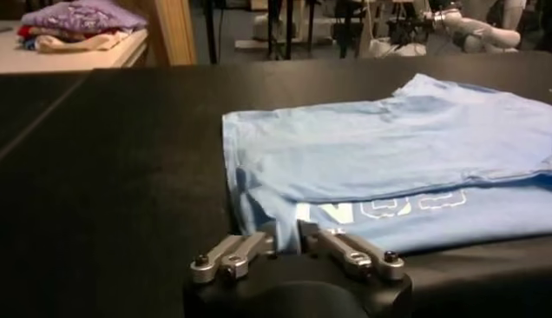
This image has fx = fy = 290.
Operator: which is nearer, the spot at (45, 24) or the T-shirt located at (389, 147)
Robot: the T-shirt located at (389, 147)
Operator: Taking the spot at (399, 136) as the closer one, how much farther is the spot at (380, 17)? In centimetres, please.
Robot: 330.1 centimeters
Operator: Need depth of the spot at (116, 150) from the camera. In centimetres, please.
Robot: 38.4 centimeters
Operator: Distance from camera to the spot at (496, 22) minus distance to the spot at (535, 83): what is it? In centimetres, please.
Robot: 109.1 centimeters
